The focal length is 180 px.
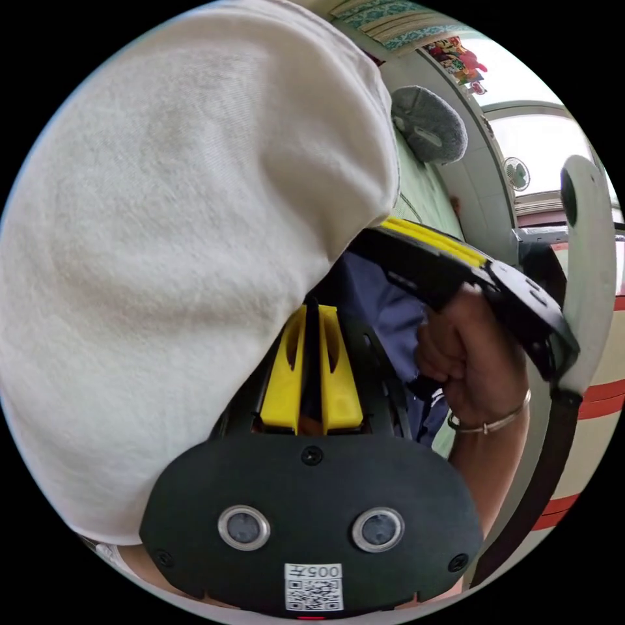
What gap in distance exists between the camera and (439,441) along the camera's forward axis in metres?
0.490

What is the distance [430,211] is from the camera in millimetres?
509

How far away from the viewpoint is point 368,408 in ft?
0.218

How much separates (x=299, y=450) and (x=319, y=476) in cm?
1.0

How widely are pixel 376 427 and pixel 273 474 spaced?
0.040m

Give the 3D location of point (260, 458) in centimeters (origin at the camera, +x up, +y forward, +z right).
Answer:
(-4.3, 4.5, -1.7)

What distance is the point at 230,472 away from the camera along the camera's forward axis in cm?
4.0

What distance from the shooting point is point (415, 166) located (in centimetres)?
52.0

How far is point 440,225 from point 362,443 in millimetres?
817

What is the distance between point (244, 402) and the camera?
0.066m

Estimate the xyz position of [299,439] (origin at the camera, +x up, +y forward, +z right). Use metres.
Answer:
(-0.039, 0.051, -0.005)

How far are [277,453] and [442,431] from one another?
76.1 centimetres

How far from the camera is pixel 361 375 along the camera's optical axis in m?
0.079

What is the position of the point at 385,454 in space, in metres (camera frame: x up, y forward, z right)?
(-0.043, 0.046, 0.022)

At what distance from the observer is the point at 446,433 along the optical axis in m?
0.540

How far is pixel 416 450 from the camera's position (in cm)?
4.6
